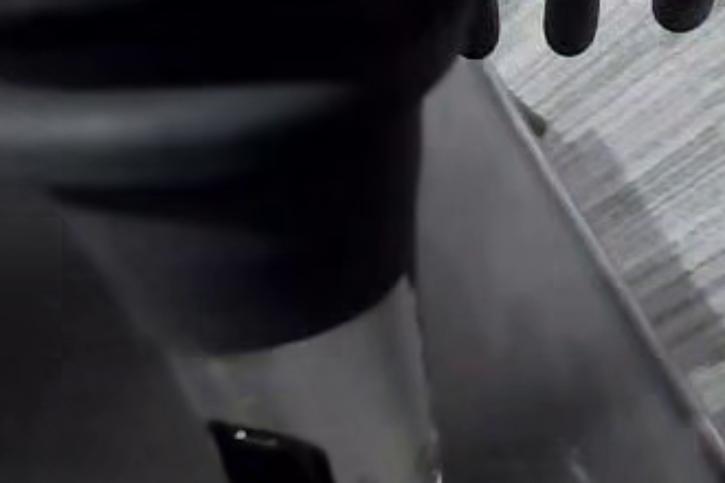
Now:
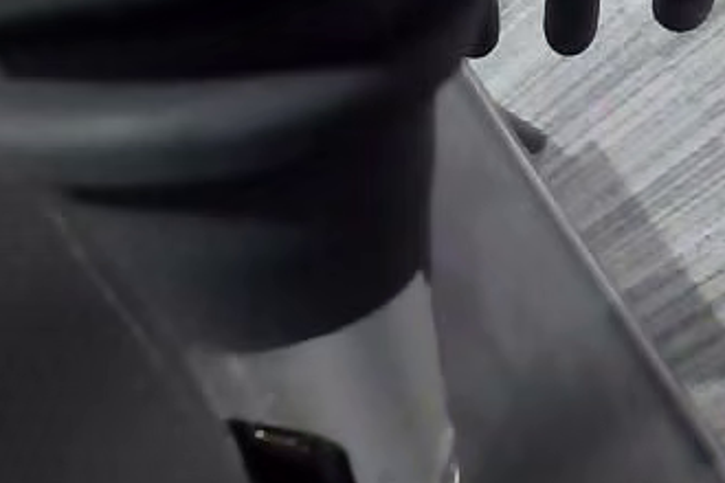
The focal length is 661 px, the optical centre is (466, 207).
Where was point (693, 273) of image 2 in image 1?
[686, 260]
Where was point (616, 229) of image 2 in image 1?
[612, 215]
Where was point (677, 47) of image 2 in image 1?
[678, 37]
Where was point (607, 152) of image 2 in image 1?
[605, 140]
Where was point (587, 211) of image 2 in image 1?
[585, 197]
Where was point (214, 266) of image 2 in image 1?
on the gripper
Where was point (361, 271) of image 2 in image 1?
on the gripper
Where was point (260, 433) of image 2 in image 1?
on the gripper
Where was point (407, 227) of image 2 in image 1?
on the gripper
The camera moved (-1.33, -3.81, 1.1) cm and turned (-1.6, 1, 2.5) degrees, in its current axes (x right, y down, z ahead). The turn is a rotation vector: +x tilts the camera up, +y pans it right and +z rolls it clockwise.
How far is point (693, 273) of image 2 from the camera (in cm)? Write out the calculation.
Match in image 1: (686, 260)
Lens distortion: small
Without the rotation = (686, 260) rotated by (1.6, -1, -2.5) degrees = (675, 232)
Parallax in y = 232 - 273 = -41 px
Pixels from centre = 232 - 207 = 25 px
Depth = (focal length · move down - pixels from centre · move ahead) / parallax = (661 · (-3.81) - 25 · 1.1) / (-41) = (-2518.41 - 27.5) / (-41) = -2545.91 / (-41) = 62.1 cm
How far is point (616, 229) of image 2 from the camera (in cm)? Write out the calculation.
Match in image 1: (612, 215)
Lens distortion: small
Without the rotation = (612, 215) rotated by (1.6, -1, -2.5) degrees = (600, 190)
Parallax in y = 190 - 229 = -39 px
Pixels from centre = 190 - 207 = -17 px
Depth = (focal length · move down - pixels from centre · move ahead) / parallax = (661 · (-3.81) - (-17) · 1.1) / (-39) = (-2518.41 - (-18.7)) / (-39) = -2499.71 / (-39) = 64.1 cm
